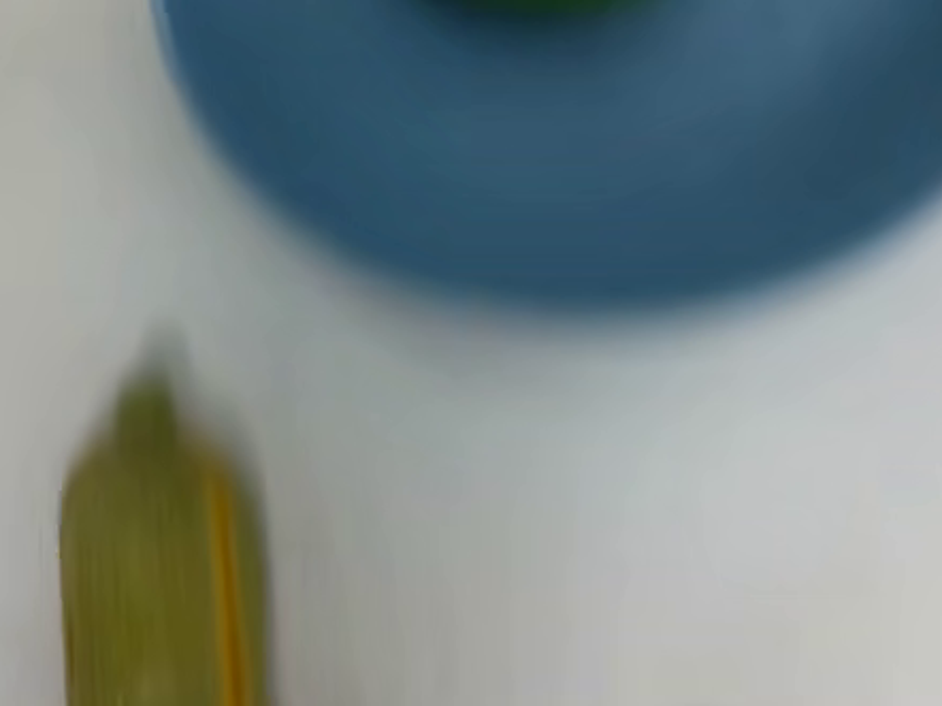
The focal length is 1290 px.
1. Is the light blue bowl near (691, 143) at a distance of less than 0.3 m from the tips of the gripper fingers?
Yes.
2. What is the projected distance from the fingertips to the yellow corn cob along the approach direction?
Around 0.145 m forward.
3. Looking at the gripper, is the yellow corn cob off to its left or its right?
I'm going with left.
